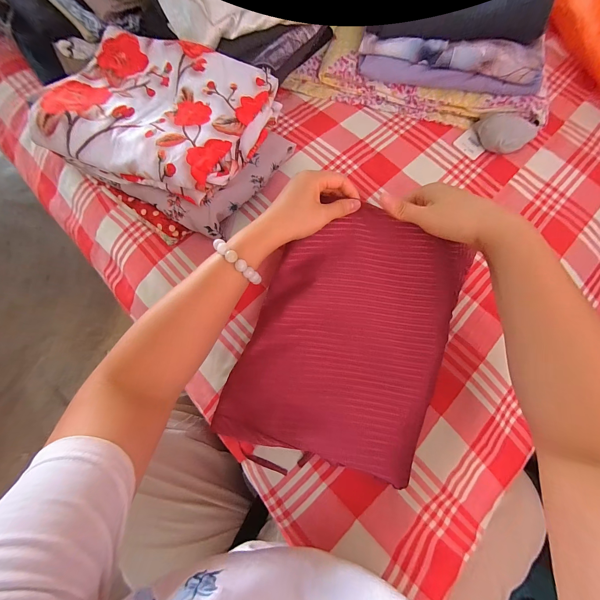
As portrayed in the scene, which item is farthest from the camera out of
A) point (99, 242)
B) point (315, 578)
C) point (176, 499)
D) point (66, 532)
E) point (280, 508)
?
point (99, 242)

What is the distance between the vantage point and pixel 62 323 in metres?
0.89

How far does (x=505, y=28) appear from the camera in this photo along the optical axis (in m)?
0.42

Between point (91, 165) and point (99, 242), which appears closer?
point (91, 165)

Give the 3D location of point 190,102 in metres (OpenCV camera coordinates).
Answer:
(-0.152, -0.274, 0.364)

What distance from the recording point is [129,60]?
0.41 metres

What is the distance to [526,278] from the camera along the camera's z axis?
23.7cm

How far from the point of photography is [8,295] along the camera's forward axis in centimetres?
88.6

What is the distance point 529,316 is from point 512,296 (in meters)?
0.02

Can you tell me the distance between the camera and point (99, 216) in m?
0.42

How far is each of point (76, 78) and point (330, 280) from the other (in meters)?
0.51

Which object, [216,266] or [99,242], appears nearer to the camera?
[216,266]

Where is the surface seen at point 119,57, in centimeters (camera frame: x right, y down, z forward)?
(-28.3, -38.0, 41.0)

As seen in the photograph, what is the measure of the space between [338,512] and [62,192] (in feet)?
2.15

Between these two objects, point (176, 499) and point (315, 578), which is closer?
point (315, 578)

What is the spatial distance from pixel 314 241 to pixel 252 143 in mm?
185

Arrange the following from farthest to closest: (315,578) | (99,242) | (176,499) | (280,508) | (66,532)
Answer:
1. (99,242)
2. (176,499)
3. (280,508)
4. (315,578)
5. (66,532)

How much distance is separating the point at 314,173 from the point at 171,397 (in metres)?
0.29

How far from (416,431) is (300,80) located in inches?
24.41

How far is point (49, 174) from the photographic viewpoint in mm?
475

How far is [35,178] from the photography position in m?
0.48

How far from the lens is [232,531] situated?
0.41m

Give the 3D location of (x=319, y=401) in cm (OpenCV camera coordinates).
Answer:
(2.2, 11.3, 29.2)
